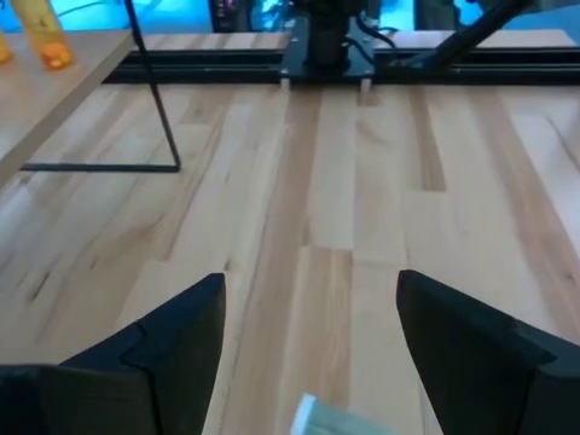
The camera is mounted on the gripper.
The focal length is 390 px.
Camera distance of the spot at pixel (470, 344)? Answer: Around 7.3 cm.
In this picture, how far from the camera is the spot at pixel (111, 247)? Answer: Around 35.2 cm.
Range to the spot at pixel (429, 233)? Answer: Around 34.8 cm.
Find the depth of the spot at pixel (150, 286). Answer: Around 31.9 cm.
Work out how far the spot at pixel (366, 41) is from the camera's viewpoint. Answer: Around 56.5 cm.
From this vantage point, how far off is the spot at pixel (429, 181)? Answer: Around 39.6 cm.
Guess how far the spot at pixel (563, 273) is from the lens. Answer: Around 31.1 cm.
Straight-line distance, the spot at pixel (563, 273) to the spot at pixel (470, 344)? Answer: Around 29.9 cm.
